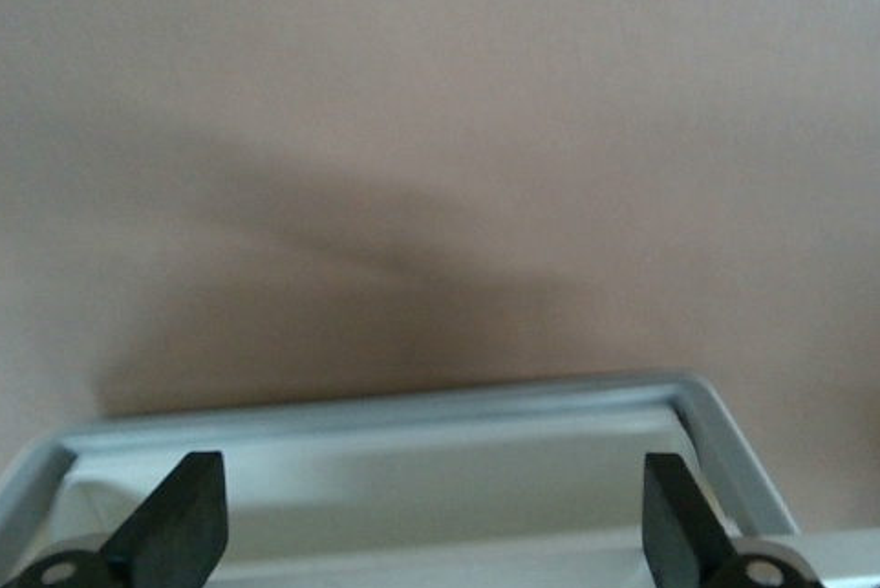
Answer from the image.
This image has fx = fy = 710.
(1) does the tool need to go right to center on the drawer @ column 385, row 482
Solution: no
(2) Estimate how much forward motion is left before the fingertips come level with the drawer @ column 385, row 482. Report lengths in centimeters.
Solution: approx. 12.7 centimeters
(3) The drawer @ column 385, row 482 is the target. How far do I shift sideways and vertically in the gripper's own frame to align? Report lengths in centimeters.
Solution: left by 2.9 centimeters / down by 5.6 centimeters
